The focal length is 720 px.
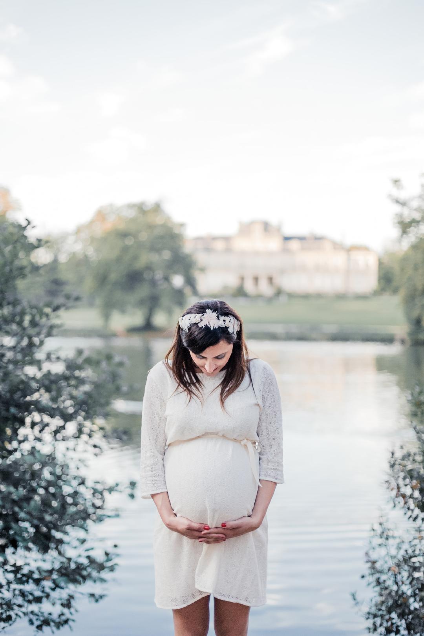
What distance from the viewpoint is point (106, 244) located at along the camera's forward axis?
3831 centimetres

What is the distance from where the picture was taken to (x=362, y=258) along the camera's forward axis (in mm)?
67562

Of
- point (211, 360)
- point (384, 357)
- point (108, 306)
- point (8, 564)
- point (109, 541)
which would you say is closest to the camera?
point (211, 360)

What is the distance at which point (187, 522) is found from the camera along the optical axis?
6.57ft

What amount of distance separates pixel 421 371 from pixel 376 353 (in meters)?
5.80

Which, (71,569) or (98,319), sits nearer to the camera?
(71,569)

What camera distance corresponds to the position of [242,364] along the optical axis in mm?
2104

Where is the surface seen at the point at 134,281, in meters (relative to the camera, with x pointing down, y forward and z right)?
(-1.89, 37.72, -4.04)

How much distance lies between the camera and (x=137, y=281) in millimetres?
37844

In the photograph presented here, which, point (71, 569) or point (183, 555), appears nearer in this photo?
point (183, 555)

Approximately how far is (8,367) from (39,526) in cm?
84

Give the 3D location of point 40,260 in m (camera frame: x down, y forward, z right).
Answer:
(-0.37, 4.62, -1.10)

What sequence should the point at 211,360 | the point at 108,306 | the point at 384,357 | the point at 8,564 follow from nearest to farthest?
the point at 211,360 → the point at 8,564 → the point at 384,357 → the point at 108,306

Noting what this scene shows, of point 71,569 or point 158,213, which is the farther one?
point 158,213

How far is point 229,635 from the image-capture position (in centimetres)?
212

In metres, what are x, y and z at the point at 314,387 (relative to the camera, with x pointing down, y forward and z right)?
(1.30, 13.56, 1.93)

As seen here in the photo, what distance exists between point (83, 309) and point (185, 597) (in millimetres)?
45800

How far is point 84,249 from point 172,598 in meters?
42.7

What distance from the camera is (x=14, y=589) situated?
353 cm

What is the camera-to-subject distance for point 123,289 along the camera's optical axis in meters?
37.4

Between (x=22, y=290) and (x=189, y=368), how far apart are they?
2398 mm

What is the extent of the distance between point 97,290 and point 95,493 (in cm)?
3433

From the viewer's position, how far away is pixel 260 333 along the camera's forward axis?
30.8 m
